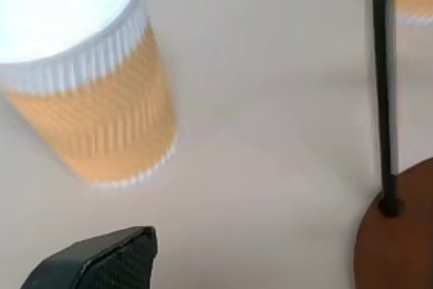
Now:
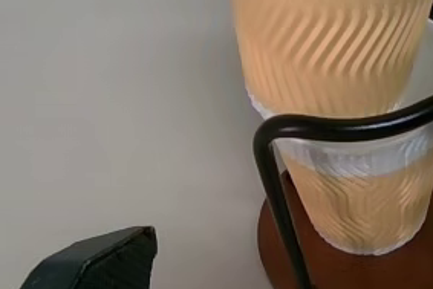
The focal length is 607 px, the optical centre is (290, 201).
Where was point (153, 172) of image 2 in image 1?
[200, 210]
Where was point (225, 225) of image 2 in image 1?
[300, 271]
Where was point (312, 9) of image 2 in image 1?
moved
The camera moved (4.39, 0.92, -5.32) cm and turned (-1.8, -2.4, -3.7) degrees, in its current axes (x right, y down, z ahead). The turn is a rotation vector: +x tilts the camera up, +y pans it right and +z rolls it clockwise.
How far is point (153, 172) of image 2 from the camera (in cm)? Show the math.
Match in image 1: (200, 210)
Lens distortion: small
Corrected for the turn = (200, 210) rotated by (1.8, 2.4, 3.7) degrees = (226, 186)
Parallax in x = 226 - 153 = 73 px
Pixels from centre = 226 - 290 = -64 px
Depth = (focal length × move right - pixels from centre × move ahead) / parallax = (607 × 4.39 - (-64) × (-5.32)) / 73 = (2664.73 - 340.48) / 73 = 2324.25 / 73 = 31.8 cm
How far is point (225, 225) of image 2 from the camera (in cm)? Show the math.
Match in image 1: (300, 271)
Lens distortion: small
Corrected for the turn = (300, 271) rotated by (1.8, 2.4, 3.7) degrees = (321, 253)
Parallax in x = 321 - 225 = 96 px
Pixels from centre = 321 - 290 = 31 px
Depth = (focal length × move right - pixels from centre × move ahead) / parallax = (607 × 4.39 - 31 × (-5.32)) / 96 = (2664.73 - (-164.92)) / 96 = 2829.65 / 96 = 29.5 cm
